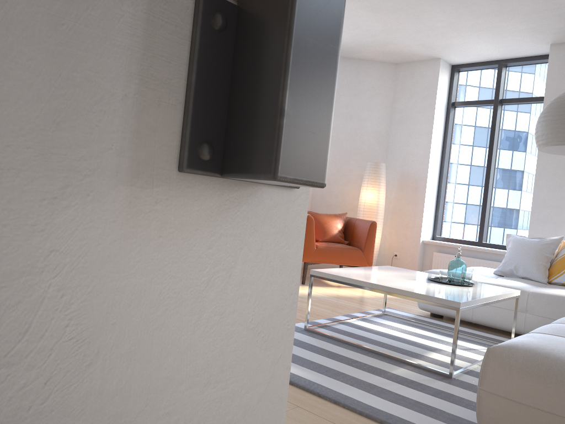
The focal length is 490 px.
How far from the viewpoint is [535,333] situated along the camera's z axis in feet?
7.48

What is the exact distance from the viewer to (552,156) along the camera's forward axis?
17.9ft

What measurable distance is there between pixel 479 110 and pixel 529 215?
1.53 metres

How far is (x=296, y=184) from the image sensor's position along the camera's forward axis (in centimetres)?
33

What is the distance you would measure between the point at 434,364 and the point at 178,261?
299cm

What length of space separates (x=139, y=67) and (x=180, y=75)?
0.03 m

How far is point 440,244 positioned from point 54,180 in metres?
6.49

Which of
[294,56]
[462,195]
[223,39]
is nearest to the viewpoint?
[294,56]

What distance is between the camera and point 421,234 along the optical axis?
6.47m

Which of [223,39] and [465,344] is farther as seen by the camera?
[465,344]

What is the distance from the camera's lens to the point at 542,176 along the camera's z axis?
18.1 ft

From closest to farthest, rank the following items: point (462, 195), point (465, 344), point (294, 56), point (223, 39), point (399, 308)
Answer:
point (294, 56), point (223, 39), point (465, 344), point (399, 308), point (462, 195)

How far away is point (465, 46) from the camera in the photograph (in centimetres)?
590

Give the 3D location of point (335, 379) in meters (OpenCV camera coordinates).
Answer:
(0.27, 0.87, 2.55)

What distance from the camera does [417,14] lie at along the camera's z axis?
5.10 meters

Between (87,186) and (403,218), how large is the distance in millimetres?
6618

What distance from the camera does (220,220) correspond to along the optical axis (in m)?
0.35

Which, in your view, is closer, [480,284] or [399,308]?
[480,284]

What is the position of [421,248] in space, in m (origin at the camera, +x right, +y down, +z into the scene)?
(1.84, 0.48, 6.50)

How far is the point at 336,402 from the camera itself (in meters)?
2.25

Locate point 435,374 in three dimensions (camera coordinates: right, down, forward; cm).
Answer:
(88, 93, 280)

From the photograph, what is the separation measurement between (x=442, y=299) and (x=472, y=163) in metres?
4.21

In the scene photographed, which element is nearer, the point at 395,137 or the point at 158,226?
the point at 158,226
